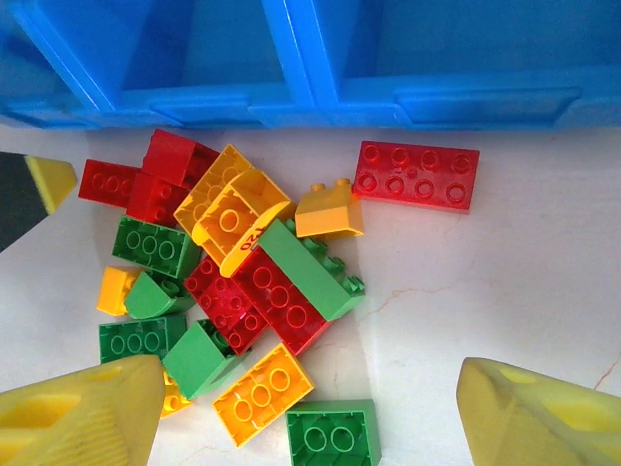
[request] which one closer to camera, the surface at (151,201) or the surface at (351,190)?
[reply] surface at (351,190)
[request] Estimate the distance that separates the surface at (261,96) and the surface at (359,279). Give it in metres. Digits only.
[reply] 0.114
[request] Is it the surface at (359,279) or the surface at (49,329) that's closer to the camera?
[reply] surface at (359,279)
